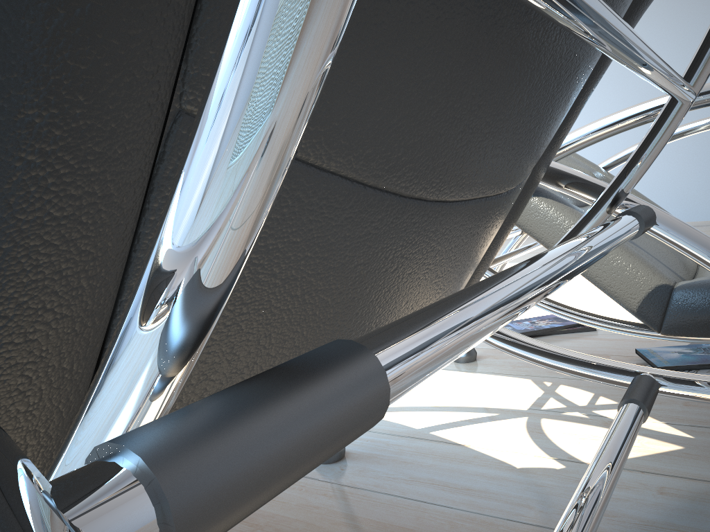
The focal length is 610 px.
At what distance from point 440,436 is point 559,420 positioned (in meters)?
0.28

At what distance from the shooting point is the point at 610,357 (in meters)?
1.85

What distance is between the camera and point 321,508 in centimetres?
113

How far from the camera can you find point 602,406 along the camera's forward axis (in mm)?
1476

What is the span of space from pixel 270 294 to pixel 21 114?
0.17 meters

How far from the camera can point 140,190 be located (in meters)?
0.25

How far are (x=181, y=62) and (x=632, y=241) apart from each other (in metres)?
1.02

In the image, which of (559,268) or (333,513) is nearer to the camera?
(559,268)

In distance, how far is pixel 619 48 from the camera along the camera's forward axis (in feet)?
1.01

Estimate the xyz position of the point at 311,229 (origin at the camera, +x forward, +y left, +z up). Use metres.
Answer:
(0.32, 0.02, 0.02)

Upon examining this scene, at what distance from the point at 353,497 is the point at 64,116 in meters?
1.08

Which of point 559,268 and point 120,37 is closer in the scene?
point 120,37

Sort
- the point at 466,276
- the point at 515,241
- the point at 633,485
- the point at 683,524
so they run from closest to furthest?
the point at 466,276 → the point at 683,524 → the point at 633,485 → the point at 515,241

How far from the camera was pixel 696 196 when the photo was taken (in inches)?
202

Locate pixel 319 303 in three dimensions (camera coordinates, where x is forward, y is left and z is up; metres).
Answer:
(0.36, 0.02, -0.02)

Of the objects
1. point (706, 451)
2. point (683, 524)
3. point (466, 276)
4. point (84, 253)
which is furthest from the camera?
point (706, 451)

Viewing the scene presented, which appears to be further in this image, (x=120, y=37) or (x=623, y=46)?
(x=623, y=46)

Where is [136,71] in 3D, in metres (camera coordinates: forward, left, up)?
(0.21, 0.07, 0.07)

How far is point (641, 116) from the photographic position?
2.96 ft

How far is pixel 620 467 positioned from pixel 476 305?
37cm

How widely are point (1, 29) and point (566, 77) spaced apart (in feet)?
1.20

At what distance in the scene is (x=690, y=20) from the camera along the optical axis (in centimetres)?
496

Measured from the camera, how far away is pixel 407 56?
0.29m
